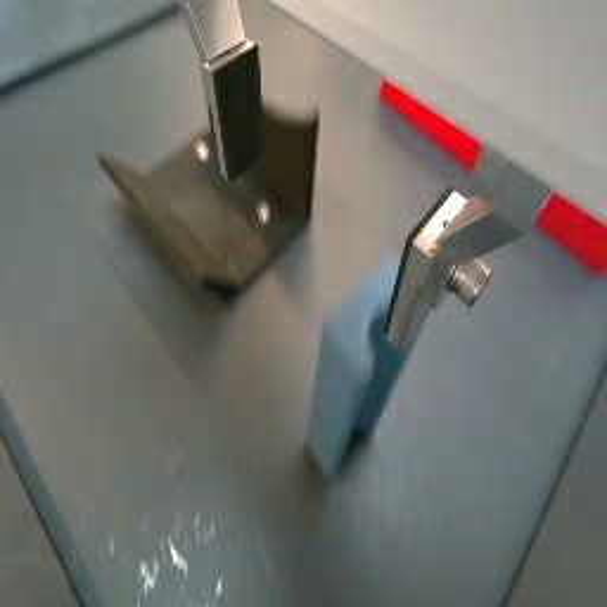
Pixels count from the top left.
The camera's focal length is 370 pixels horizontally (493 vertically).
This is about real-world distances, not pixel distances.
line length point x=323, y=58 to point x=221, y=435	32.8 centimeters
nearer item, point x=513, y=556 vs point x=311, y=91	point x=513, y=556
point x=323, y=58 camera range	40.4 centimeters
farther from lens, point x=188, y=380 or point x=171, y=544	point x=188, y=380
3D dist point x=188, y=380 to point x=171, y=544	7.1 centimeters
point x=43, y=475 distance from viewpoint	20.5 centimeters
point x=221, y=435 camera depth	22.0 centimeters
3D dist point x=513, y=556 to point x=311, y=91	33.5 centimeters
